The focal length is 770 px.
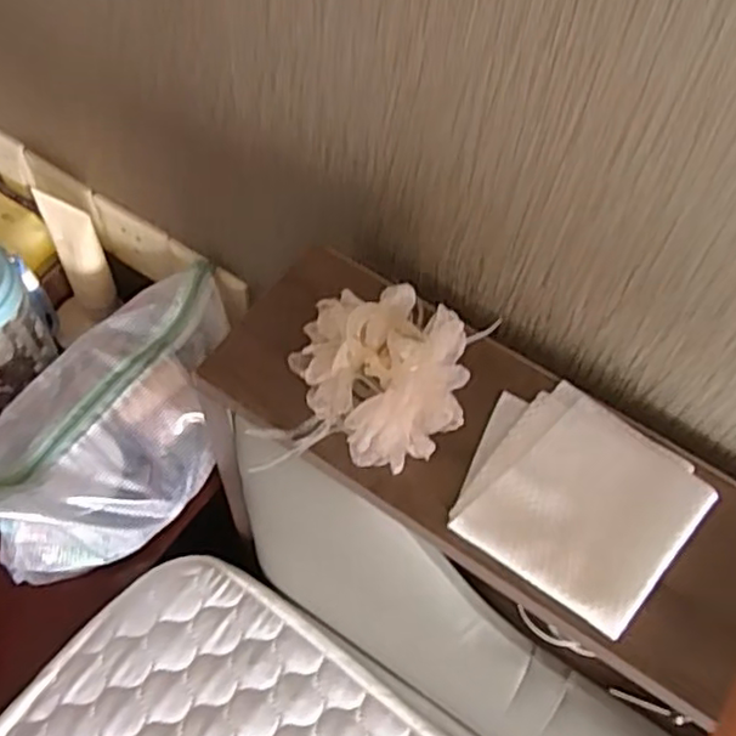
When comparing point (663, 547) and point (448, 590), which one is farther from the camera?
point (448, 590)

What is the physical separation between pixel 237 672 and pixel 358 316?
34.1 centimetres

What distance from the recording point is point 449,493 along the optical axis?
40.3 centimetres

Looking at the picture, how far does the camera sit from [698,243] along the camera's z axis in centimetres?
35.0

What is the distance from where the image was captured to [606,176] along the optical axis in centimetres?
35.5

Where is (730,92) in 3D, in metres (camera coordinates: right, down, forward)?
(0.133, -0.101, 0.297)

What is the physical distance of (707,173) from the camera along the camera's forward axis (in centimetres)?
32.5

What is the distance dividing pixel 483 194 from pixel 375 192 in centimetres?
7.7

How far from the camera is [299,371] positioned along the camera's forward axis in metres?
0.42

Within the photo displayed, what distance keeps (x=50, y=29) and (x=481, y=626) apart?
504 mm

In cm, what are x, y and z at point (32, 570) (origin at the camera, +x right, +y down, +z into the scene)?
(-28.2, 17.1, 62.1)

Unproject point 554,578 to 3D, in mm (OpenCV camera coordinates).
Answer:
(91, 105, 378)

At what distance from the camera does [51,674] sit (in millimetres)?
580

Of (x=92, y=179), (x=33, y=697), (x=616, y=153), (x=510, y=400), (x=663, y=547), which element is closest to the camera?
(x=616, y=153)

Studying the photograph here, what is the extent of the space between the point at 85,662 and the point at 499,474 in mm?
386

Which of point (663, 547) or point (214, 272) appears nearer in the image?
point (663, 547)

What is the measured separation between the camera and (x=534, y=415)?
0.43 m

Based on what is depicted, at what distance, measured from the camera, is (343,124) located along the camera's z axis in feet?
1.43

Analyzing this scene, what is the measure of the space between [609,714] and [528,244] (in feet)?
0.90

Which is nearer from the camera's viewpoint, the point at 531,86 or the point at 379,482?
the point at 531,86

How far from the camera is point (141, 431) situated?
2.019 feet

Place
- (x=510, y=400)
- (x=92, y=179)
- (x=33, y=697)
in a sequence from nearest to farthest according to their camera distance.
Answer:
(x=510, y=400) → (x=33, y=697) → (x=92, y=179)

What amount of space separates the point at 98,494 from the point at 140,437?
57 millimetres
